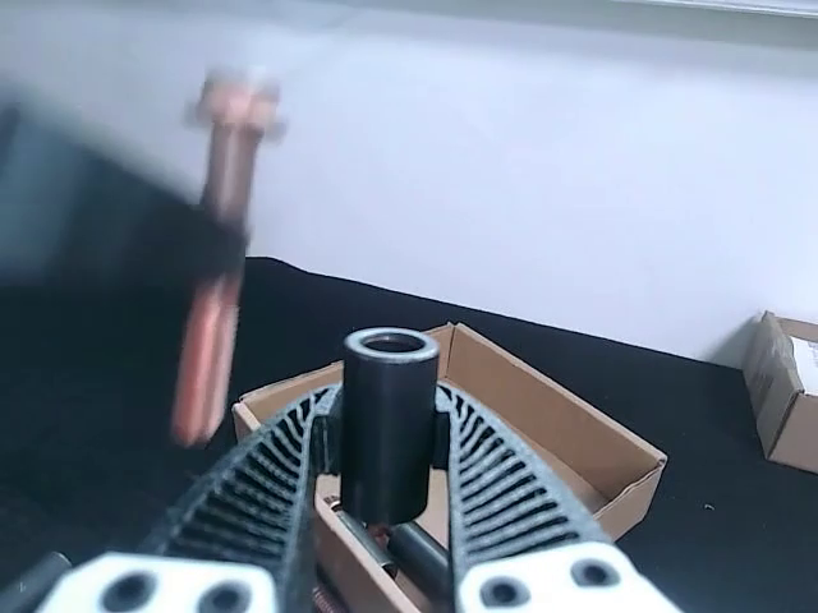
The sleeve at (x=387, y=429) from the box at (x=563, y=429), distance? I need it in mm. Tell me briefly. Around 242 millimetres.
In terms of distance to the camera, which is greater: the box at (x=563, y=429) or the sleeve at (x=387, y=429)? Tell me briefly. The box, by depth.
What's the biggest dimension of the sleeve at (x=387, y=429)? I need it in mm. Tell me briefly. 42 millimetres or so.
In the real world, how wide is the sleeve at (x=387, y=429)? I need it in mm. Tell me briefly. It's about 20 millimetres across.
